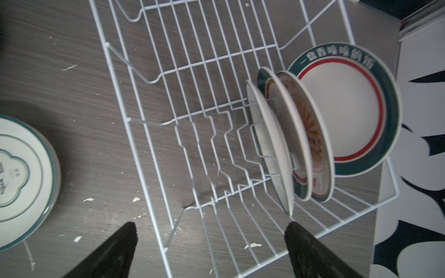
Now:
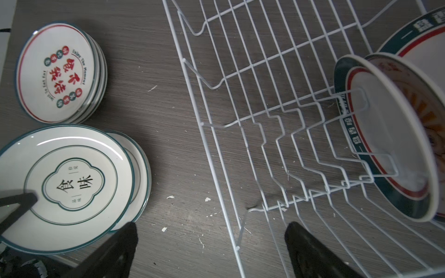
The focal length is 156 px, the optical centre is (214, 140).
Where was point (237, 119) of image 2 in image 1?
[174, 117]
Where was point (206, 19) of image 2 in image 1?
[143, 6]
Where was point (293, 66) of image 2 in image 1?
[227, 71]
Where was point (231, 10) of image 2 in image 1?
[171, 5]
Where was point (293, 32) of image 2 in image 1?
[228, 40]
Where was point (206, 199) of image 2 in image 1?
[135, 199]
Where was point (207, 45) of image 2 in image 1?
[143, 33]
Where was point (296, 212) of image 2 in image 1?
[227, 206]
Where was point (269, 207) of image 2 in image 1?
[203, 203]
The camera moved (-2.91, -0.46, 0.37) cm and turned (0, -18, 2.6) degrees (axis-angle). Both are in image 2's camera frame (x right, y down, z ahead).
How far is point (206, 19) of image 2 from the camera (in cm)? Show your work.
Same point in image 1: (143, 6)
Lens distortion: small, but non-square pixels can throw off triangulation
Estimated depth ≈ 31.9 cm
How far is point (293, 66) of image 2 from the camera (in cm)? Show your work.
Same point in image 1: (227, 71)
Lens distortion: small, but non-square pixels can throw off triangulation
Estimated depth ≈ 28.0 cm
